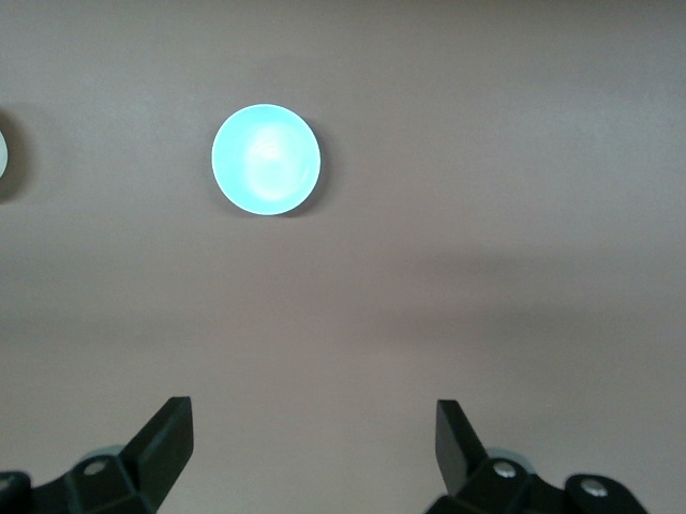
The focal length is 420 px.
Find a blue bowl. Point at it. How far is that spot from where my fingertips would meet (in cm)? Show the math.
Where the fingertips would meet: at (318, 409), depth ≈ 16.4 cm
Blue bowl: at (267, 161), depth ≈ 49.3 cm
Ahead = object depth - fingertip depth = 49.3 - 16.4 = 32.9 cm
Right of the fingertips ≈ -8.2 cm
Down from the fingertips ≈ -17.6 cm
Distance = √(ahead² + right² + down²) = √(32.9² + (-8.2)² + (-17.6)²) = 38.2 cm
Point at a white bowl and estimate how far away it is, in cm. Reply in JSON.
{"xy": [3, 156], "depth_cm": 48.9}
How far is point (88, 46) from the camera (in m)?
0.47
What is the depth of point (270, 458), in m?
0.57
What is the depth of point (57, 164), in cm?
49.7
